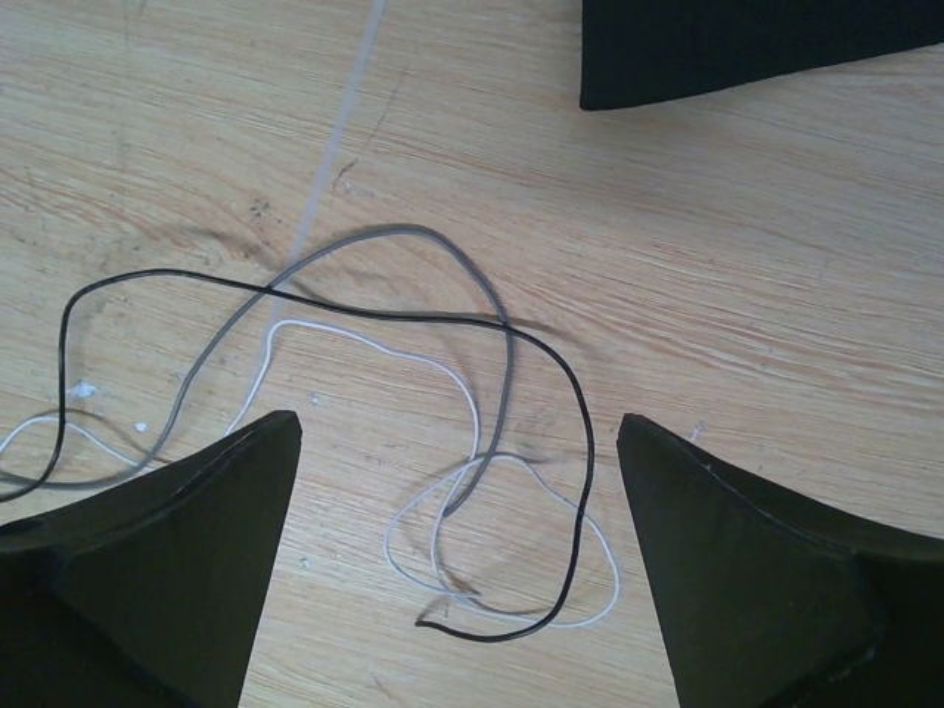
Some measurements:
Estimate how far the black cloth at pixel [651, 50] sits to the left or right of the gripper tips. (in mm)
right 70 millimeters

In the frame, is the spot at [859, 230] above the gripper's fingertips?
yes

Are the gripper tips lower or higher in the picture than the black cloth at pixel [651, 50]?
lower

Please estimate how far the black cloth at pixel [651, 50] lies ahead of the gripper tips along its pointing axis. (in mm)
approx. 141 millimeters

